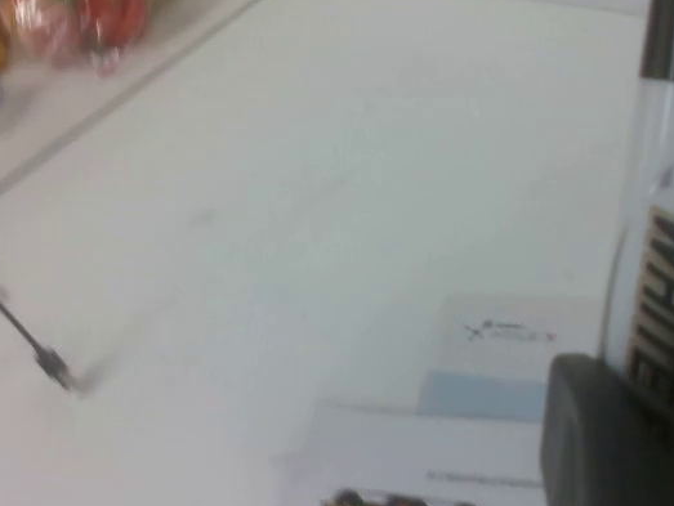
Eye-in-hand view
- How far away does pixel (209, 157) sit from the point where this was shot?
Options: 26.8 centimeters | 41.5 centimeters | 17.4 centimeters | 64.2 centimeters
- 64.2 centimeters
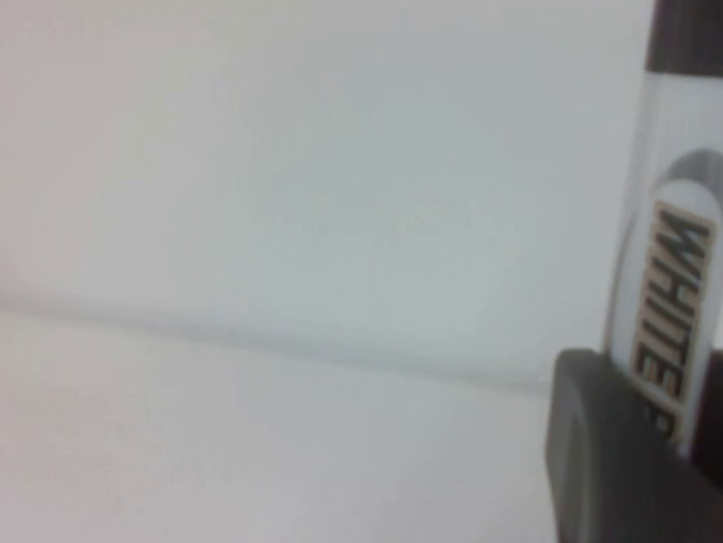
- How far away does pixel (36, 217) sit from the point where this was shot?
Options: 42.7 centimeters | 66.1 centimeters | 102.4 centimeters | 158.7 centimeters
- 66.1 centimeters
